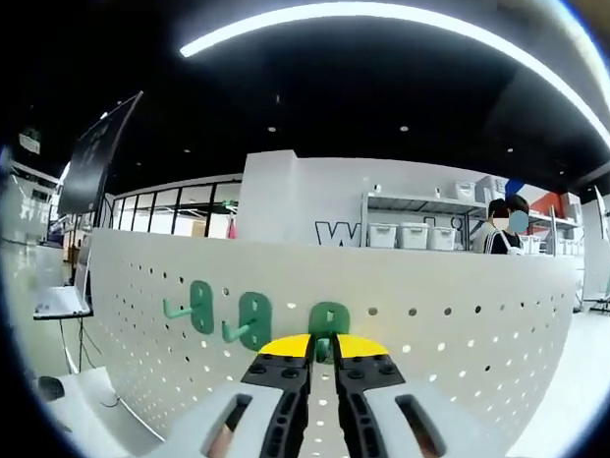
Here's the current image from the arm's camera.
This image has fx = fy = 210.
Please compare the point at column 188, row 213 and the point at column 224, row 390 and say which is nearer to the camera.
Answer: the point at column 224, row 390
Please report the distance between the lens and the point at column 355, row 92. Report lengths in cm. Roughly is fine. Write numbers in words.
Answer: one hundred eighty-one centimetres
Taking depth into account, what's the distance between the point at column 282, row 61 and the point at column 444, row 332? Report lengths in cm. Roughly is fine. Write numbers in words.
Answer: two hundred twenty-five centimetres
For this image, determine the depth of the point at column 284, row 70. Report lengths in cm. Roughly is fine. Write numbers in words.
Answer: one hundred sixty-four centimetres
